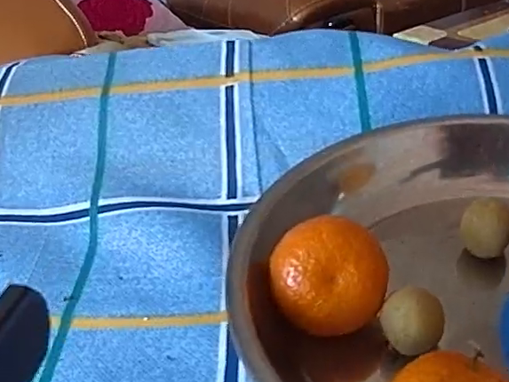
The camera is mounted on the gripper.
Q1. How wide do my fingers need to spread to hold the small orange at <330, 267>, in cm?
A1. 4.5 cm.

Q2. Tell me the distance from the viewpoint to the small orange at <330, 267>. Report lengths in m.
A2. 0.198 m.

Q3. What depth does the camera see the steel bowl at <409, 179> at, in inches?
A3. 11.2 in.

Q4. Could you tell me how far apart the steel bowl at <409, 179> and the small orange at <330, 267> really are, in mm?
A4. 104 mm.

